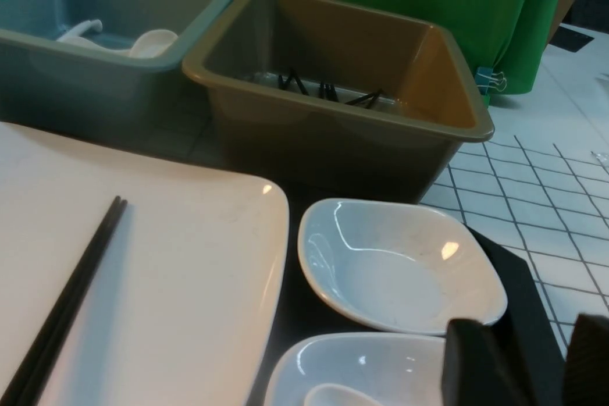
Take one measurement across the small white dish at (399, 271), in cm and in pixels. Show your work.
Physical size: about 13.1 cm
Opposite edges: (299, 258), (498, 276)
Apparent size = sqrt((498 - 299)^2 + (276 - 258)^2) = 200 px
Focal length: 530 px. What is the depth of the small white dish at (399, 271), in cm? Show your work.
Depth = focal length * physical size / apparent size = 530 * 13.1 / 200 = 34.7 cm
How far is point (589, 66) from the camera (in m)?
0.956
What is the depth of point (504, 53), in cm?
64.8
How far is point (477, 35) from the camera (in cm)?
63.0
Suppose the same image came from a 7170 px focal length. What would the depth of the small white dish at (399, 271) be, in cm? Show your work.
Depth = focal length * physical size / apparent size = 7170 * 13.1 / 200 = 469.6 cm
